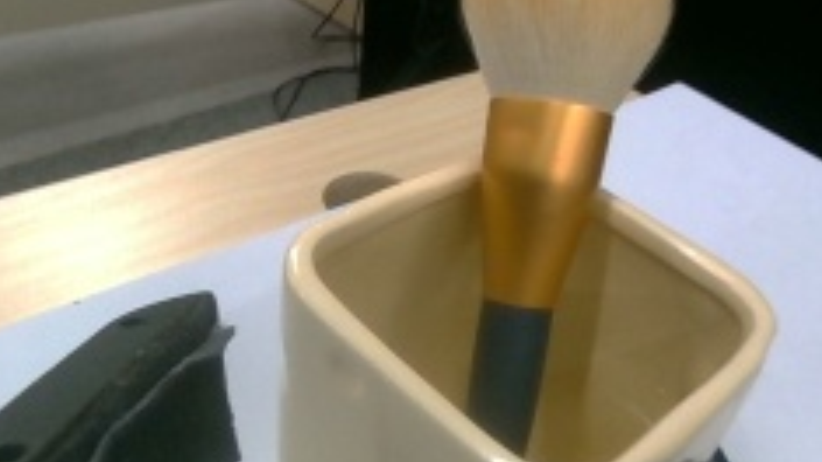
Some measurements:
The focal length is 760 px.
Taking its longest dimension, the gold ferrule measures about 4 cm.
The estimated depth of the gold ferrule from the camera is 16 cm.
